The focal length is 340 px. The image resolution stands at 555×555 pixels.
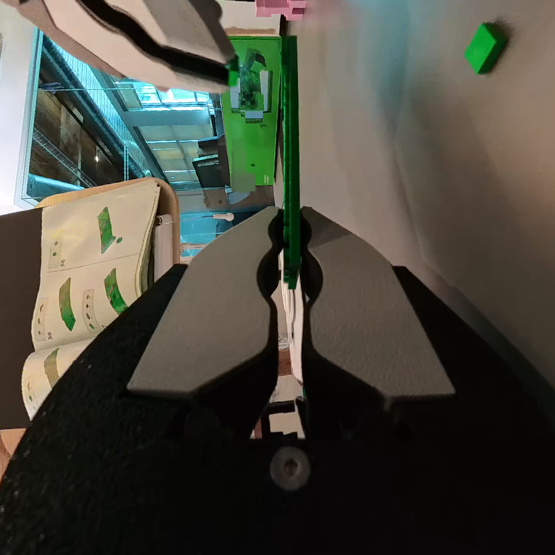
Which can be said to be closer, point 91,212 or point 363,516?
point 363,516

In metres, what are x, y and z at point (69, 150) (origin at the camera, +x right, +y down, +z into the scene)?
(-2.800, -1.753, 4.427)

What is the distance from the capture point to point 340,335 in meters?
0.077

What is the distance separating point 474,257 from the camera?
0.089 meters

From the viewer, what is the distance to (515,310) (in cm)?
7.8

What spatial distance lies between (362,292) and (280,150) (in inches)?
16.49

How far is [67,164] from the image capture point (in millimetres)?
4304

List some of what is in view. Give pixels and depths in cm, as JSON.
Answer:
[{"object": "green box", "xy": [253, 112], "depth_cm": 42.3}]

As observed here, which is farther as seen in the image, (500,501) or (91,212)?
(91,212)

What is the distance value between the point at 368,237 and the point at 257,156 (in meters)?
0.385

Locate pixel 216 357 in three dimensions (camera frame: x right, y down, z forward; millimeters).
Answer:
(-12, 16, 73)

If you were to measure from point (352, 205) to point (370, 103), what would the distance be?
5.7cm

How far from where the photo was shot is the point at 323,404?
79 millimetres

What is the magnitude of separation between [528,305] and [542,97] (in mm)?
44

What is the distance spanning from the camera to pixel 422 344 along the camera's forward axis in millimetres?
75

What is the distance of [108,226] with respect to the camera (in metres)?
0.440

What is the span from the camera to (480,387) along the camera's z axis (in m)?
0.067
